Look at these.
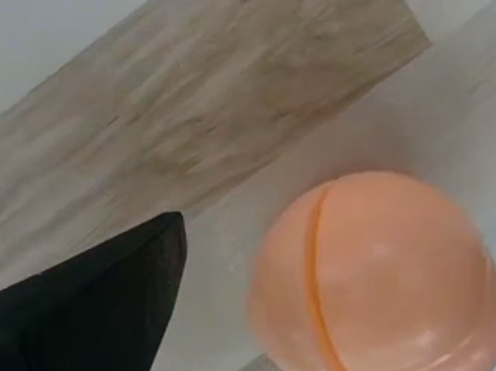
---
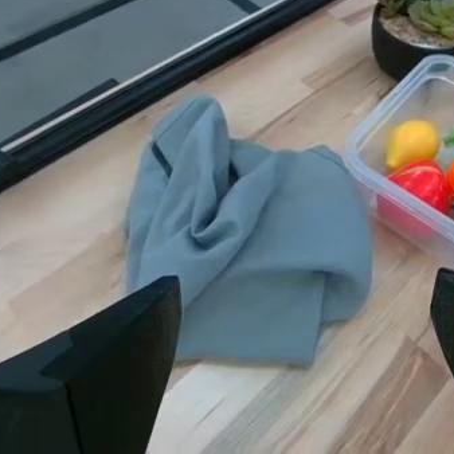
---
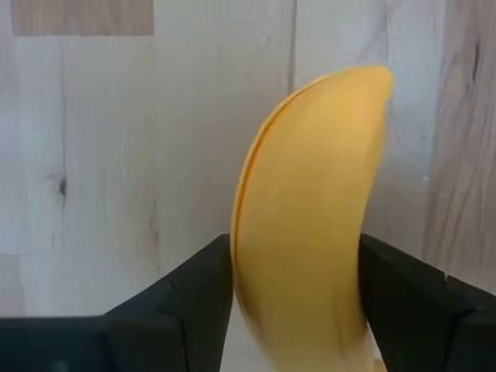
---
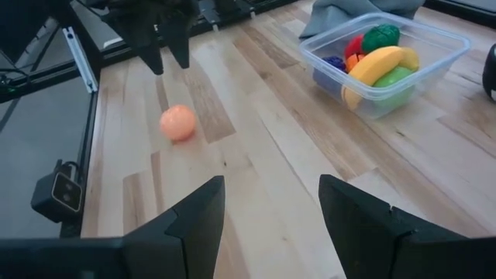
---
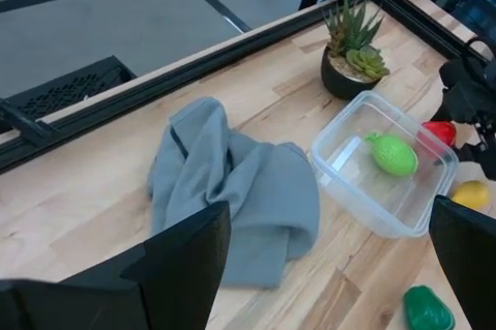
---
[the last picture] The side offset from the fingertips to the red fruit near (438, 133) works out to 20cm to the right.
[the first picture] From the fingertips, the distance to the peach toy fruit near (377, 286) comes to 2cm.
